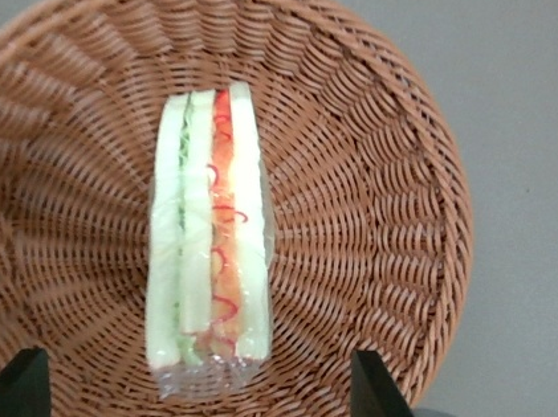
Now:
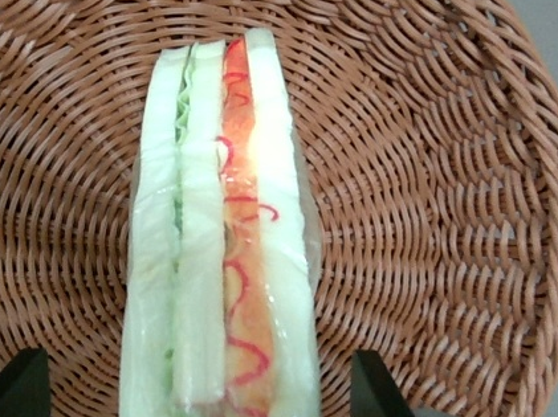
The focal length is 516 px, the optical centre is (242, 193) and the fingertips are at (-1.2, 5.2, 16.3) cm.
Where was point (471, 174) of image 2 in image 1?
[396, 188]
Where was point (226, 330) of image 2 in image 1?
[212, 290]
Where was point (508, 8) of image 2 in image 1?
[415, 74]
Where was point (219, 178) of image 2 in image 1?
[209, 193]
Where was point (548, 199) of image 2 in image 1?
[444, 208]
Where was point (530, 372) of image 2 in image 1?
[431, 332]
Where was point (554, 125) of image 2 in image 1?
[448, 156]
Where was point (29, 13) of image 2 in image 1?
[73, 69]
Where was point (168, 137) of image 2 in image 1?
[175, 163]
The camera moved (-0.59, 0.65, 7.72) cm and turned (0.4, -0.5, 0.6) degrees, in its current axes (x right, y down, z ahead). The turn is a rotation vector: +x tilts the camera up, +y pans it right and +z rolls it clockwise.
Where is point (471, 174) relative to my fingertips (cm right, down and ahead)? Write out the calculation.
Match in image 1: (396, 188)
Lens distortion: small
Corrected for the turn = (396, 188) rotated by (-0.4, 0.5, -0.6) degrees = (401, 190)
Disparity in x = 401 − 471 = -70 px
Pixels from centre = 401 − 242 = 159 px
Depth = (focal length × move right − pixels from centre × move ahead) ÷ disparity = (516 × (-0.59) − 159 × 7.72) ÷ (-70) = (-304.44 − 1227.48) ÷ (-70) = -1531.92 ÷ (-70) = 21.9 cm
Right of the camera = (x − centre x) × depth ÷ focal length = (471 − 242) × 21.9 ÷ 516 = 9.7 cm
Down from the camera = (y − centre y) × depth ÷ focal length = (174 − 193) × 21.9 ÷ 516 = -0.8 cm
Offset = (right, down, depth) − fingertips = (9.7, -0.8, 21.9) − (-1.2, 5.2, 16.3) = (10.9, -6.0, 5.6) cm
Would the fingertips close on that exact spot? no
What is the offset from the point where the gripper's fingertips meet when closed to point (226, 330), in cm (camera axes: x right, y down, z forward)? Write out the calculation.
Match in image 1: (212, 290)
Lens distortion: small
Corrected for the turn = (212, 290) rotated by (-0.4, 0.5, -0.6) degrees = (218, 294)
Disparity in y = 294 − 330 = -36 px
Pixels from centre = 294 − 193 = 101 px
Depth = (focal length × move down − pixels from centre × move ahead) ÷ disparity = (516 × 0.65 − 101 × 7.72) ÷ (-36) = (335.4 − 779.72) ÷ (-36) = -444.32 ÷ (-36) = 12.3 cm
Right of the camera = (x − centre x) × depth ÷ focal length = (226 − 242) × 12.3 ÷ 516 = -0.4 cm
Down from the camera = (y − centre y) × depth ÷ focal length = (330 − 193) × 12.3 ÷ 516 = 3.3 cm
Offset = (right, down, depth) − fingertips = (-0.4, 3.3, 12.3) − (-1.2, 5.2, 16.3) = (0.8, -1.9, -4.0) cm
Would the fingertips close on that exact spot? no
